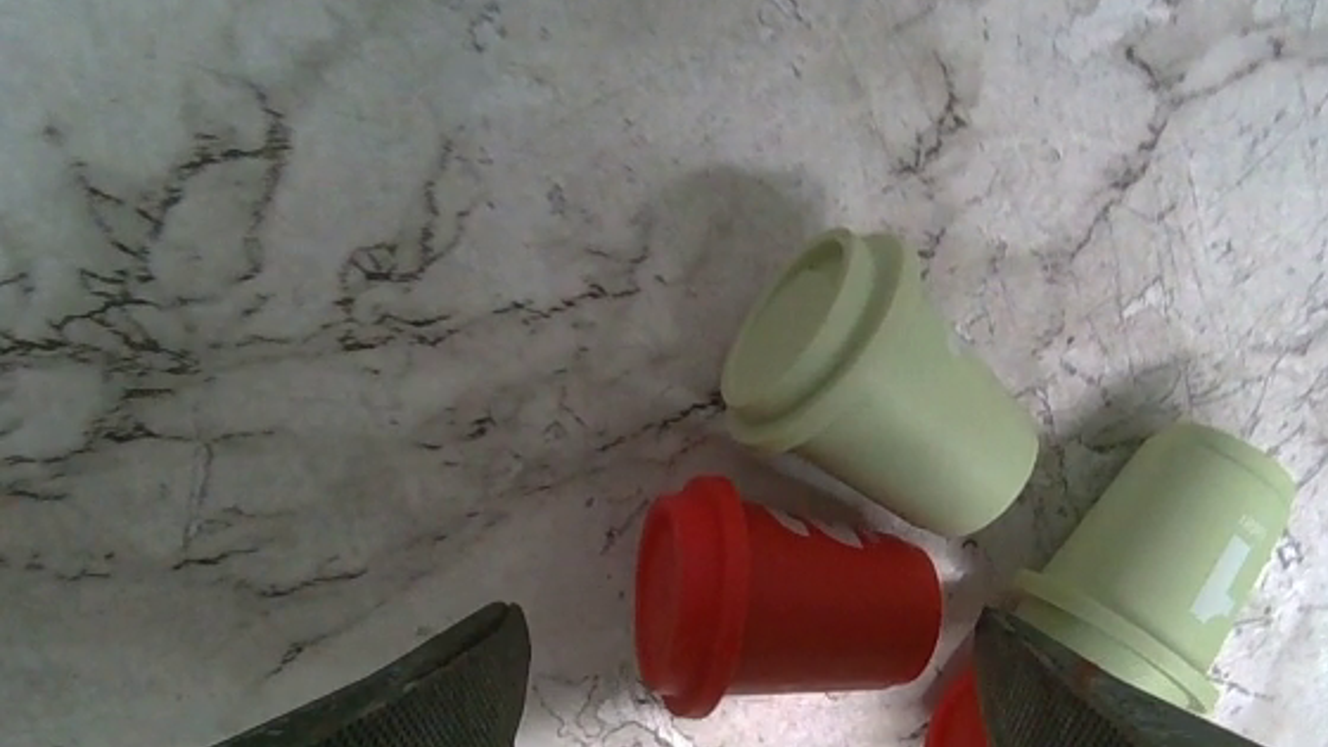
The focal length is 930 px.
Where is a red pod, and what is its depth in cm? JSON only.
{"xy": [762, 598], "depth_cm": 12.9}
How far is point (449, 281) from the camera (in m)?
0.142
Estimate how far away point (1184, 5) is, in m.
0.146
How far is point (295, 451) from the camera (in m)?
0.146
